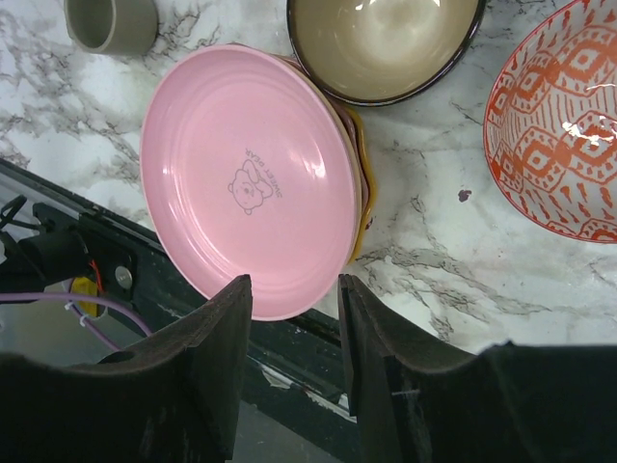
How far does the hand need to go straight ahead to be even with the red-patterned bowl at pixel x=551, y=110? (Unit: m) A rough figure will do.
~0.11 m.
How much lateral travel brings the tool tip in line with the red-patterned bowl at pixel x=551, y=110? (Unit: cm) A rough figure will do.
Right by 15 cm.
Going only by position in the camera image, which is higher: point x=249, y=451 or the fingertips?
The fingertips.
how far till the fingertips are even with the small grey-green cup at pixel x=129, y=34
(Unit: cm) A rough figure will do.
~26 cm.
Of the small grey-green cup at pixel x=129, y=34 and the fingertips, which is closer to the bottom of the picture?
The fingertips.
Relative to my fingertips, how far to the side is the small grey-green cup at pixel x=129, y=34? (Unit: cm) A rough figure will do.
Left by 15 cm.
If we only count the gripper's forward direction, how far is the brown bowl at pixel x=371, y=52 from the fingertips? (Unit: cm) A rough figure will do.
~18 cm.
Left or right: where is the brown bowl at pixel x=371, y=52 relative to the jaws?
Right.
